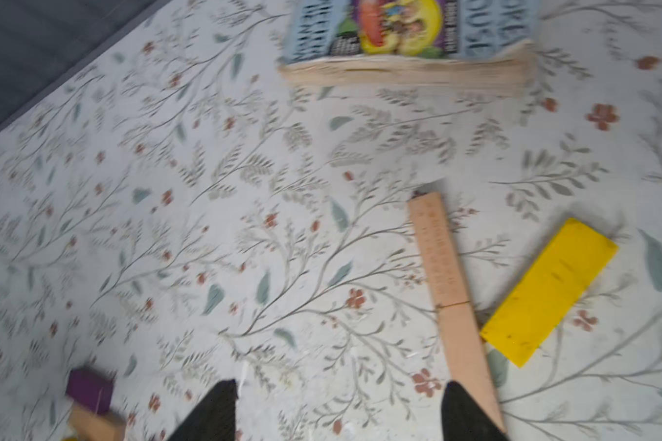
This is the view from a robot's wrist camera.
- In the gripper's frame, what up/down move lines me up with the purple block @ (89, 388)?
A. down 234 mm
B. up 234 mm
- A
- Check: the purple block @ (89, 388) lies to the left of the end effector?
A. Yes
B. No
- A
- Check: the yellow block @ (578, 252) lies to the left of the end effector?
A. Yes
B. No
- B
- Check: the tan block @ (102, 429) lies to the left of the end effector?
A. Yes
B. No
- A
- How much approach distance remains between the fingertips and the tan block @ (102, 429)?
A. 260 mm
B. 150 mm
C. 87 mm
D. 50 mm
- B
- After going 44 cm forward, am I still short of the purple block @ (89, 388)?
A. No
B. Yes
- A
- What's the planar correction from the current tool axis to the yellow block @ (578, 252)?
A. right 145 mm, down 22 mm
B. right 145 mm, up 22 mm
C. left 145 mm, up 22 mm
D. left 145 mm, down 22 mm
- A
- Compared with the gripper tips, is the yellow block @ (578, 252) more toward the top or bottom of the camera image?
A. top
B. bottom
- A
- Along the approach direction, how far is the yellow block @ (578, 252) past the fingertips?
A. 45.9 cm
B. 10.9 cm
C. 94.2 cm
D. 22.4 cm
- B
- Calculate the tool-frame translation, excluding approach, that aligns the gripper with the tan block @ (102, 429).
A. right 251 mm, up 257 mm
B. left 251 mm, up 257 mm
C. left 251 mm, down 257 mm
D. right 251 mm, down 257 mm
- C
